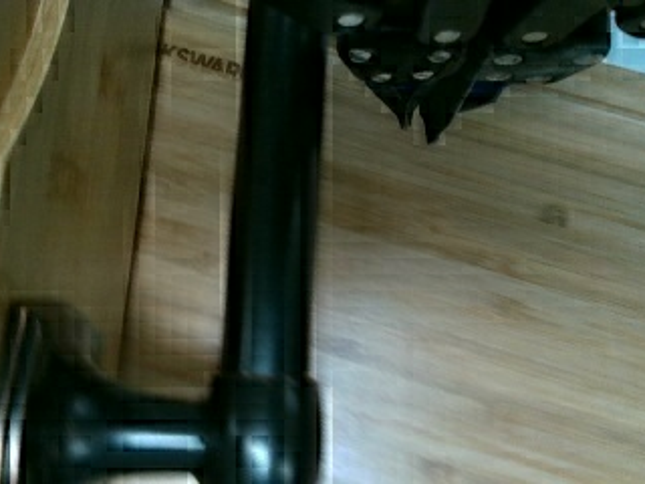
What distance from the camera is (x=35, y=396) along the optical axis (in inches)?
4.82

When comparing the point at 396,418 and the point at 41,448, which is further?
the point at 396,418

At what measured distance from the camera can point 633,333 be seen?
8.58 inches

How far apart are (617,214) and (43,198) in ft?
0.623

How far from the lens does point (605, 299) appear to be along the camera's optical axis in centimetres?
22.0

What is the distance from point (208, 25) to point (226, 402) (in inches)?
6.13

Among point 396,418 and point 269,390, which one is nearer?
point 269,390

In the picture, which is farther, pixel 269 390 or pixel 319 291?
pixel 319 291

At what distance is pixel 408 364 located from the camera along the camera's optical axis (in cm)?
21.3

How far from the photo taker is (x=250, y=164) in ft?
0.511

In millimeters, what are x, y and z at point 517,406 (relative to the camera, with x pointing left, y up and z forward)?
(-65, -55, 211)

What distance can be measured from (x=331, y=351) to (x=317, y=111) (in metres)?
0.087

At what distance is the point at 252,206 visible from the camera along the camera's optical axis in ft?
0.501

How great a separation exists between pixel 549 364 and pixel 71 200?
16.0cm

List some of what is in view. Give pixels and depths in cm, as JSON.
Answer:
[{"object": "handle bar", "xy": [273, 202], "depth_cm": 15.2}]

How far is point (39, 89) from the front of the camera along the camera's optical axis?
5.28 inches

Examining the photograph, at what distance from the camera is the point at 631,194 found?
229 millimetres

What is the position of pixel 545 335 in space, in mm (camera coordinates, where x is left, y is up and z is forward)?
(-76, -32, 216)
